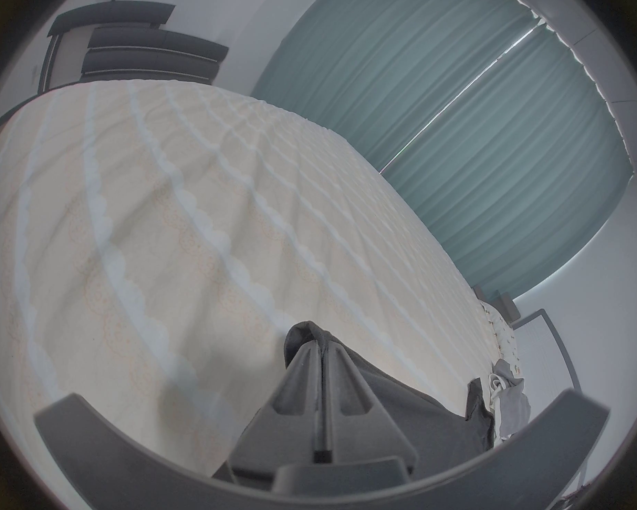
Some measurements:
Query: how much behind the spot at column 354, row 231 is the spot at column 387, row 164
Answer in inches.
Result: 37.4 inches more distance.
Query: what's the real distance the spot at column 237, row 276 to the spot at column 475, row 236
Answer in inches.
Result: Around 66.6 inches.
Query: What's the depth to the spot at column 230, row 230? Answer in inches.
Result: Somewhere near 5.9 inches.
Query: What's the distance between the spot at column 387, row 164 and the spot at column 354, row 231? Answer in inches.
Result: Estimated: 49.3 inches.
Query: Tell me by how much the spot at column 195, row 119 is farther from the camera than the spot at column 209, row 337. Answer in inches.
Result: Looks like 4.6 inches.
